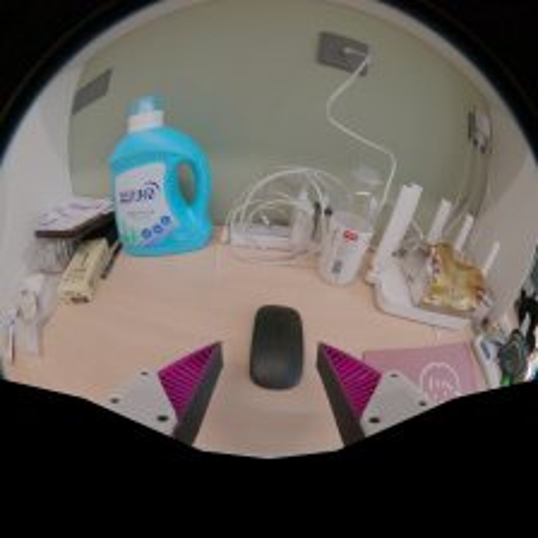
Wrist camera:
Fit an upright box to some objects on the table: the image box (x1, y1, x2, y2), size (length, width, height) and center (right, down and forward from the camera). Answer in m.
- black computer mouse: [250, 305, 303, 389]; [0.097, 0.053, 0.030]; [0.008, 0.086, 0.222] m

